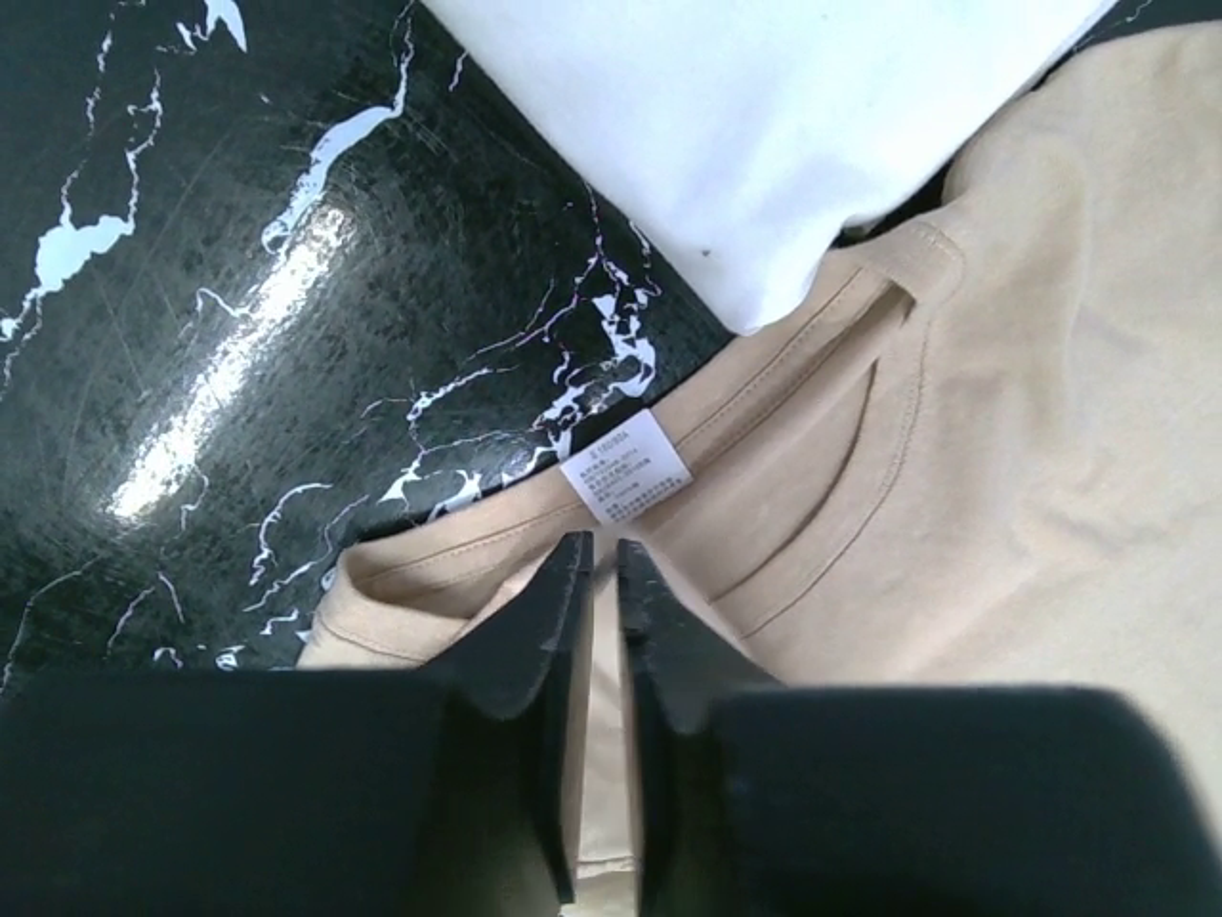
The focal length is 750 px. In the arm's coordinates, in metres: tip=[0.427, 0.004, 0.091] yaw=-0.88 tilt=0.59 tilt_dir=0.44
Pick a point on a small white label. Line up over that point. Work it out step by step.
Small white label: pixel (627, 465)
Where the gripper would land: (566, 462)
Offset right in the picture ≈ 0.019 m
Offset up in the picture ≈ -0.002 m
Picture right, in the arm's axes = (cos(yaw), sin(yaw)) = (cos(-0.88), sin(-0.88)) = (0.637, -0.771)
Picture up, in the arm's axes = (-sin(yaw), cos(yaw)) = (0.771, 0.637)
Move = offset right * picture right + offset up * picture up = 0.019 * (0.637, -0.771) + (-0.002) * (0.771, 0.637) = (0.011, -0.016) m
Goal = tip + move = (0.427, 0.004) + (0.011, -0.016) = (0.438, -0.012) m
Length of the move = sqrt(0.011^2 + (-0.016)^2) = 0.019 m
Lined up before the move (within 0.02 m)? 0.019 < 0.02, so yes
